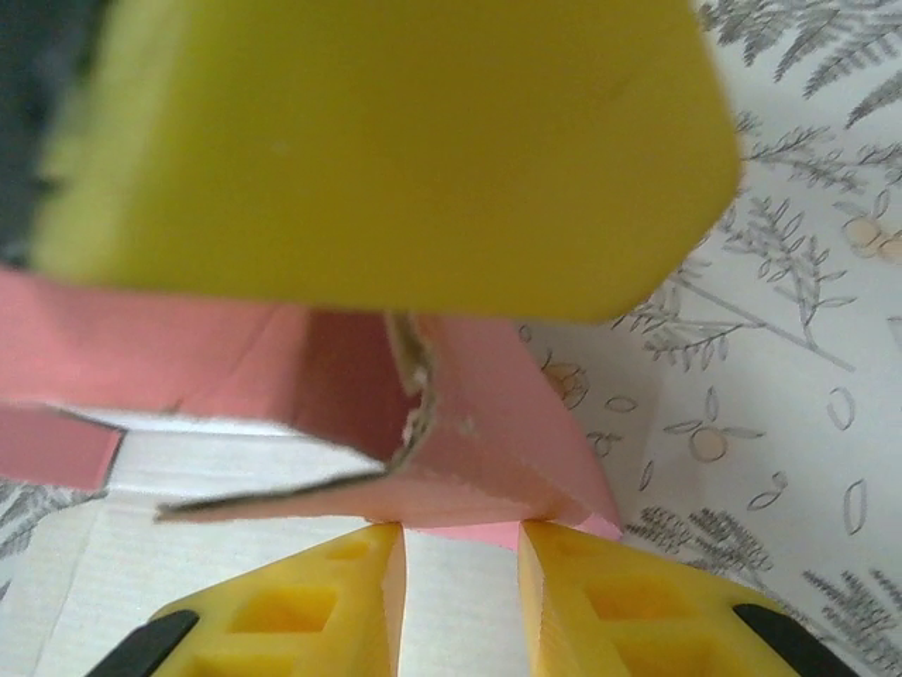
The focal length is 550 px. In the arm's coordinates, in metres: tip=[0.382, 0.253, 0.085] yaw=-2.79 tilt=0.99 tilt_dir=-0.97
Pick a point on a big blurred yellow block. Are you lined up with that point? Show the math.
Big blurred yellow block: at (379, 157)
Going straight down, the gripper lands at: (462, 547)
Offset right in the picture ≈ 0.025 m, ignoring height (the point only appears left of the landing spot because of the viewpoint)
Offset up in the picture ≈ 0.006 m
Picture right, in the arm's axes = (cos(yaw), sin(yaw)) = (cos(-2.79), sin(-2.79)) = (-0.939, -0.344)
Picture up, in the arm's axes = (-sin(yaw), cos(yaw)) = (0.344, -0.939)
Move = offset right × picture right + offset up × picture up = 0.025 × (-0.939, -0.344) + 0.006 × (0.344, -0.939) = (-0.021, -0.014) m
New position = tip + move = (0.382, 0.253) + (-0.021, -0.014) = (0.361, 0.239) m
Distance to move = √((-0.021)² + (-0.014)²) = 0.025 m
Lined up (within 0.02 m)? 0.025 ≥ 0.02, so no
